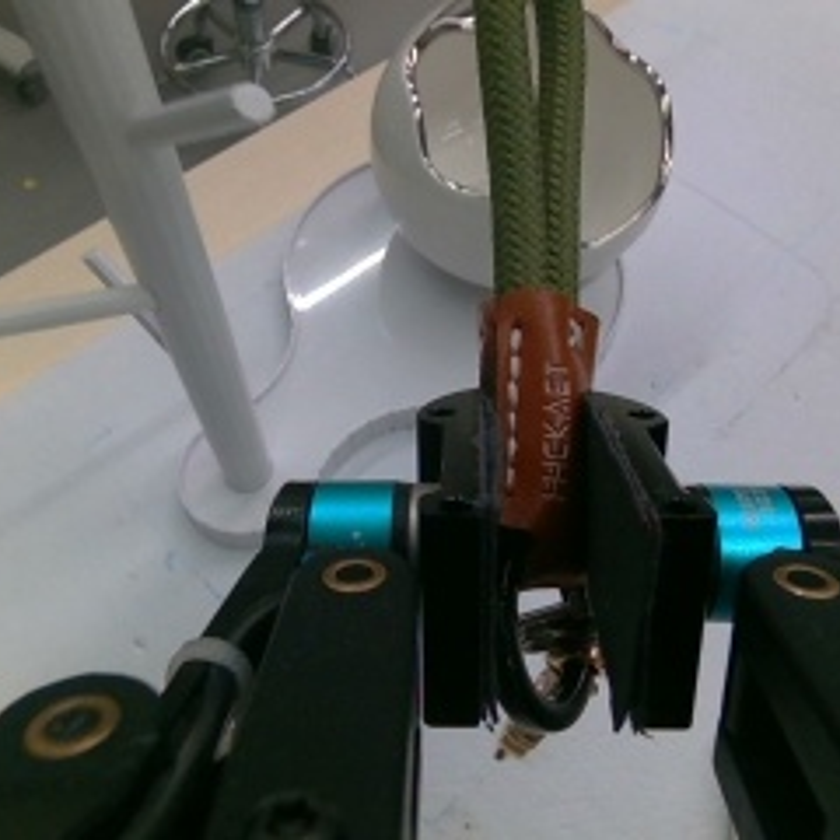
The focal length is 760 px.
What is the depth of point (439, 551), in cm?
8.0
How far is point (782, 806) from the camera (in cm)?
6.7
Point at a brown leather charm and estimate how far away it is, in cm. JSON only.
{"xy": [537, 323], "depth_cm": 10.2}
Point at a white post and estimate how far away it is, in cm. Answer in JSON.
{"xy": [99, 120], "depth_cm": 15.2}
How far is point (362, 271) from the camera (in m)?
0.374
